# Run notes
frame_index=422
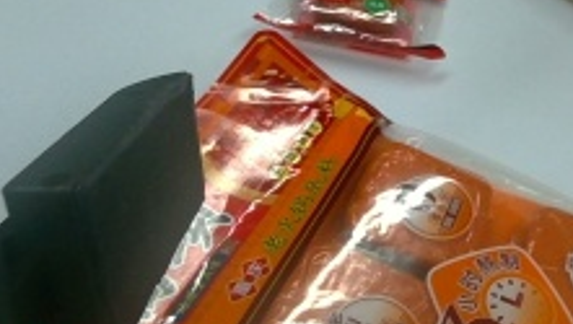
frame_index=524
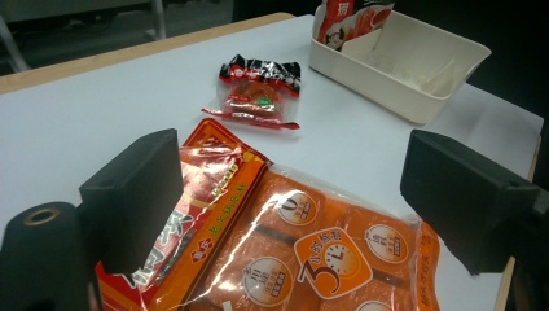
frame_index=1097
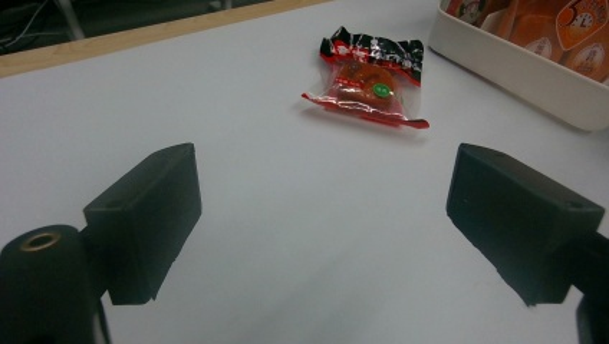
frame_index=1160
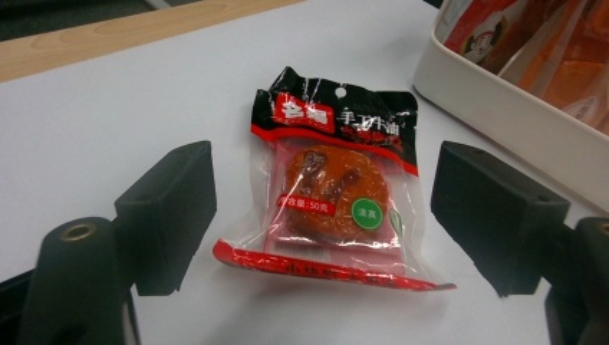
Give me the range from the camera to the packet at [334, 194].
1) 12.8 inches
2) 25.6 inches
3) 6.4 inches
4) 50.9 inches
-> 3
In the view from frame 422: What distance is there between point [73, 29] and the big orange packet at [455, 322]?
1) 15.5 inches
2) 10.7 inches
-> 2
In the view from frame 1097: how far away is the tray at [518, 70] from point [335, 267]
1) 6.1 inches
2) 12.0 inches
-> 2
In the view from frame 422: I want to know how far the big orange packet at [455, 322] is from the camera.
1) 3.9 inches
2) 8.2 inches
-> 2
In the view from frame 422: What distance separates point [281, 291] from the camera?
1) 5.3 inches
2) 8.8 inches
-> 2
